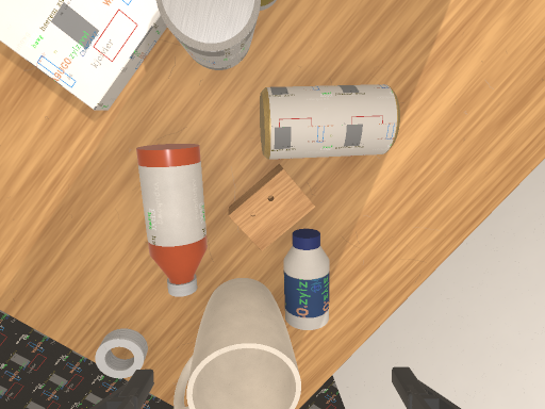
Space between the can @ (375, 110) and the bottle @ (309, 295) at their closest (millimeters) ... 82
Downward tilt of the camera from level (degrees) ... 73
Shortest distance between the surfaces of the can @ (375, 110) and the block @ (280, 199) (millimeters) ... 10
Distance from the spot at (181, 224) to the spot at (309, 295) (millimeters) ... 150
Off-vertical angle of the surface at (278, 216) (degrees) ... 90
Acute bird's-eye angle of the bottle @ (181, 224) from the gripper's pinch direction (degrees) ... 89
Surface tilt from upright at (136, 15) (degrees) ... 90
